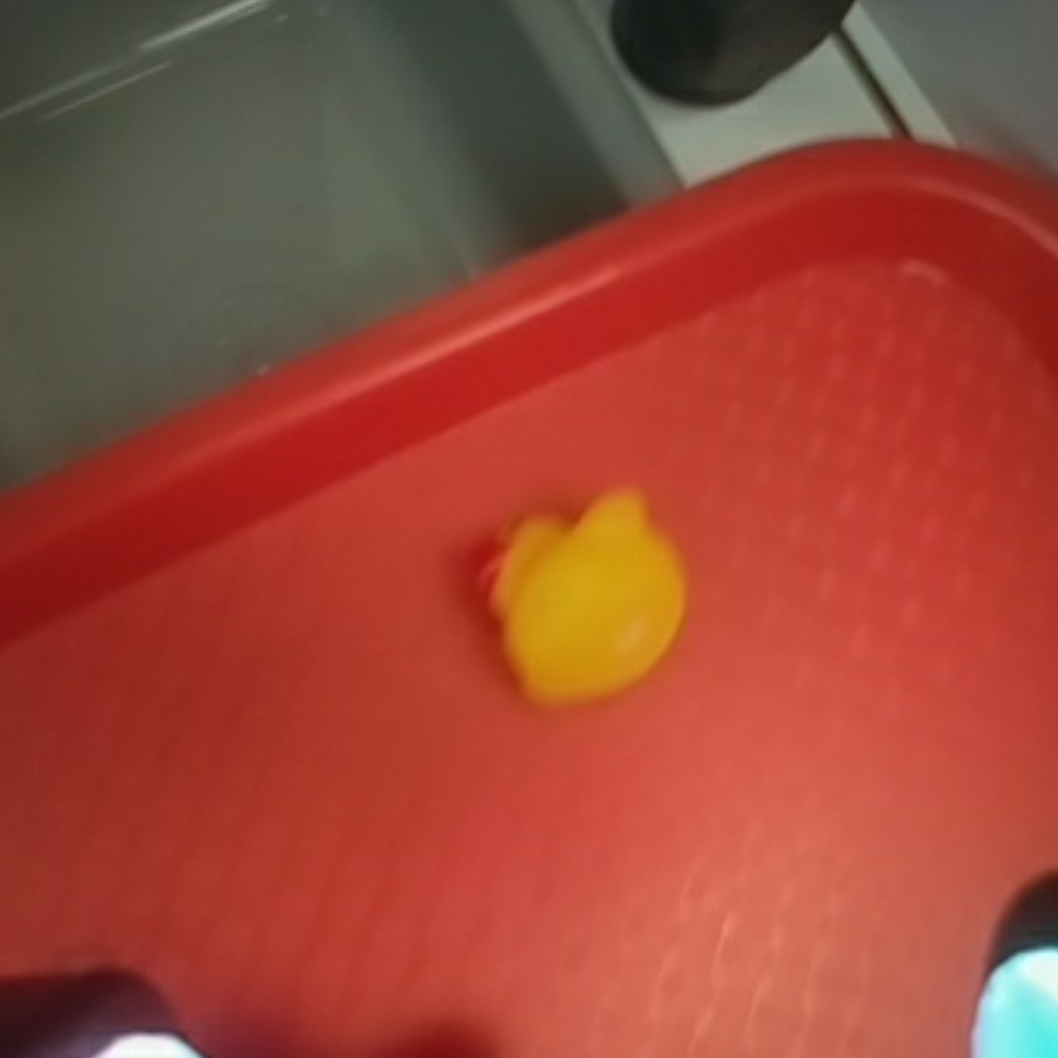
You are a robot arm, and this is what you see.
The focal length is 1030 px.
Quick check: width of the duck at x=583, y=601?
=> 3.0 centimetres
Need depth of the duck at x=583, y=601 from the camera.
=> 15.5 centimetres
